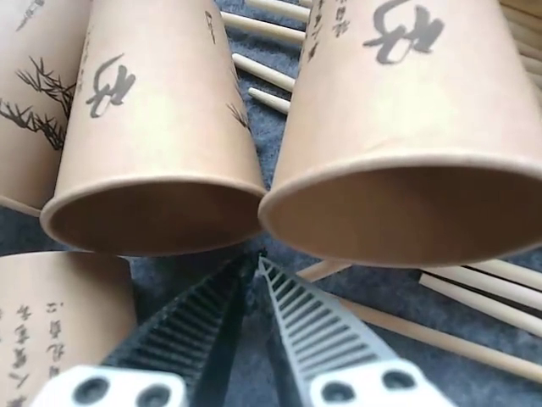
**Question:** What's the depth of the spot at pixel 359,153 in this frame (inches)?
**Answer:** 2.9 inches

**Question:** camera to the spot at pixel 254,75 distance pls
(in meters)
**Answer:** 0.176 meters

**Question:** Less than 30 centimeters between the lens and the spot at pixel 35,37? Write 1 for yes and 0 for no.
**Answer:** 1

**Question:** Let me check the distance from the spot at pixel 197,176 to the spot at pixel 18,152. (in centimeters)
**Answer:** 8.4 centimeters

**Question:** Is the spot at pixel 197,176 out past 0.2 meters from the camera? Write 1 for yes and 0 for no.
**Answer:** 0

